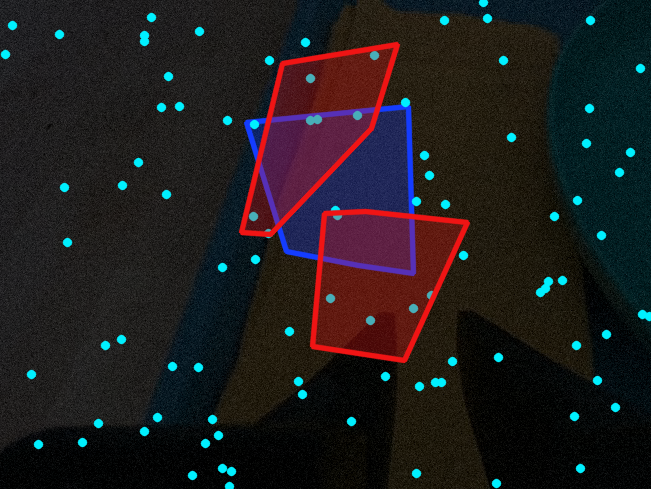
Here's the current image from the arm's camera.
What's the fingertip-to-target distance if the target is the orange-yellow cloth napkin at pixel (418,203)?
7.3 centimetres from the fingertips.

